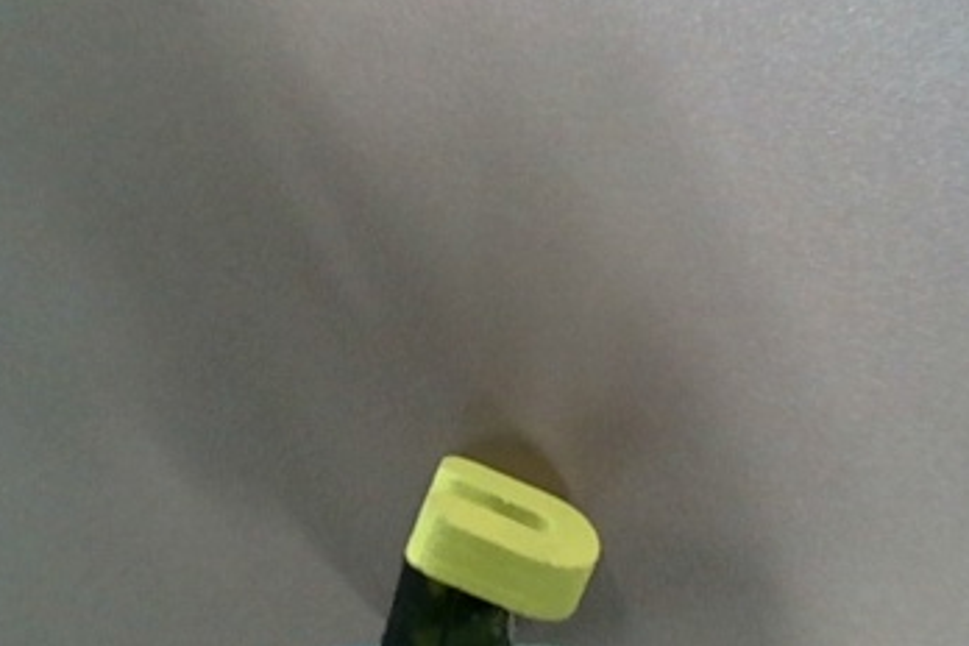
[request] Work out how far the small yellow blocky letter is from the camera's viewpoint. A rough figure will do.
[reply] Approximately 13 centimeters
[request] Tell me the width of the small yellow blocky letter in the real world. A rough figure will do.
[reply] Approximately 2 centimeters
